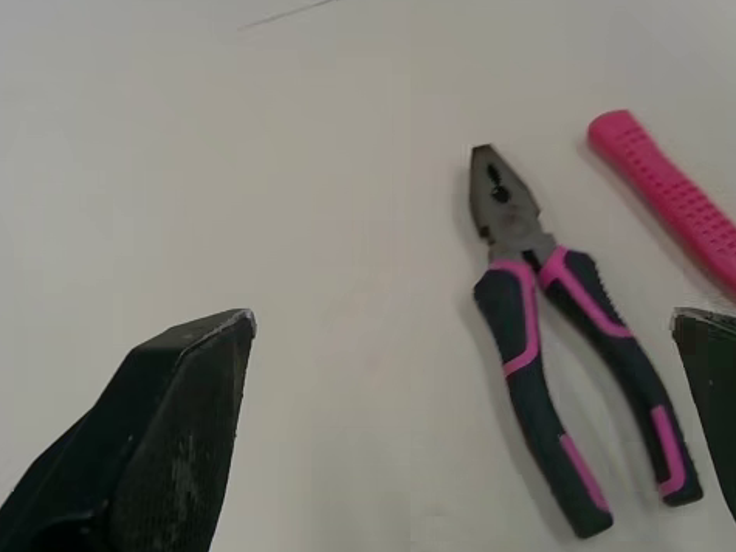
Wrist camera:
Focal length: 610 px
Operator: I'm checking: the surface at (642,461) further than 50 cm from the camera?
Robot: no
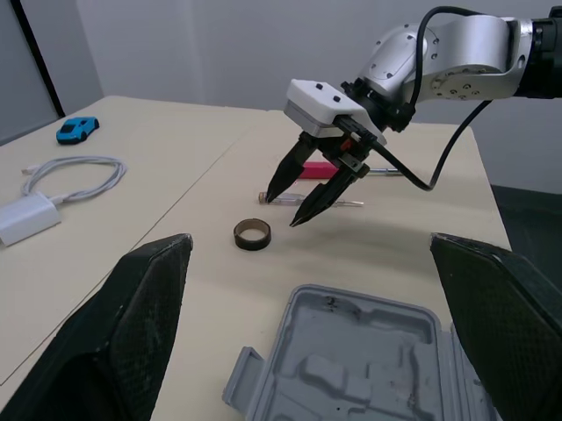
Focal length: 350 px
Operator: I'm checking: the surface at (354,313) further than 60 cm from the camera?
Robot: no
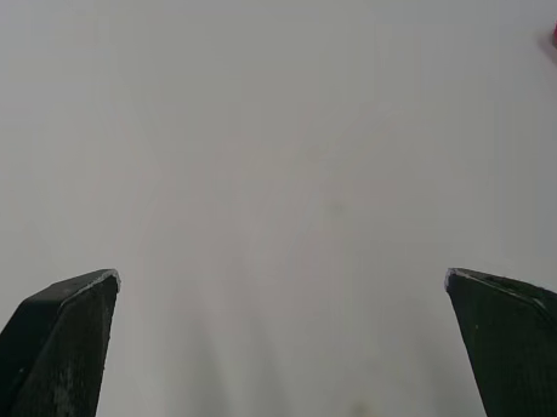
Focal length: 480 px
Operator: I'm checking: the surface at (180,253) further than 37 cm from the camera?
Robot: no
